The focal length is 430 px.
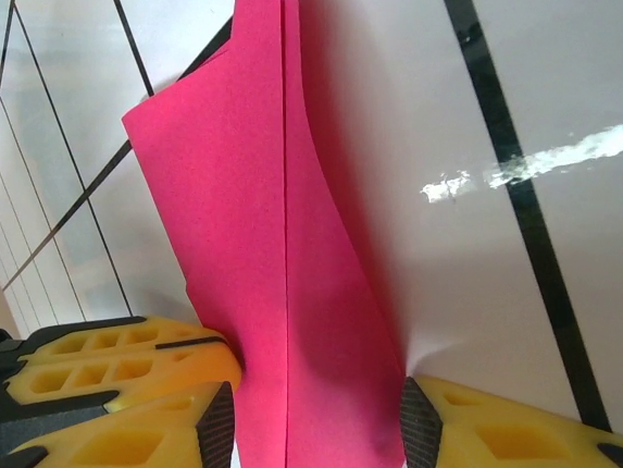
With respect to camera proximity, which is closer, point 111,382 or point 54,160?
point 111,382

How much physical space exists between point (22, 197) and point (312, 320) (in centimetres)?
31.7

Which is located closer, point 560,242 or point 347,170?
point 560,242

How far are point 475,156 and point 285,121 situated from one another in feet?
0.141

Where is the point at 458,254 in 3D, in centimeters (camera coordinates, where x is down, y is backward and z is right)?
(0.4, -7.6, 2.6)

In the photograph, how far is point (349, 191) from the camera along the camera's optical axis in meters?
0.090

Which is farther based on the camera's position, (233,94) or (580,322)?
(233,94)

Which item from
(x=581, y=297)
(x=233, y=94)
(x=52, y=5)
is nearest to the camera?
(x=581, y=297)

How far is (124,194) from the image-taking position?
0.583 feet

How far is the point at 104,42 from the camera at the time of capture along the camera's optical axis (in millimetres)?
151

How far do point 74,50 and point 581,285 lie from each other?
7.59 inches

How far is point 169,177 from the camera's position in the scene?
0.463ft

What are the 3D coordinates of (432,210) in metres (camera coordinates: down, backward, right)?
(-0.004, -0.078, 0.022)

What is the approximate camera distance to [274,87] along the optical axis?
0.094 meters

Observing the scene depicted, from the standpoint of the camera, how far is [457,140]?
2.79 inches

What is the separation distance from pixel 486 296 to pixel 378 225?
24 millimetres

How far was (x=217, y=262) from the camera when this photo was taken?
13.3 cm

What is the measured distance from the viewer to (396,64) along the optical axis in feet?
0.245

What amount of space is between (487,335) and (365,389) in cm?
3.4

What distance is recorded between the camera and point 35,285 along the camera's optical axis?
39.4cm

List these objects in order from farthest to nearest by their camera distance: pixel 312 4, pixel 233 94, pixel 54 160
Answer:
1. pixel 54 160
2. pixel 233 94
3. pixel 312 4

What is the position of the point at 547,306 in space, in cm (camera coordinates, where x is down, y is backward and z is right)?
(1.1, -6.8, 3.7)
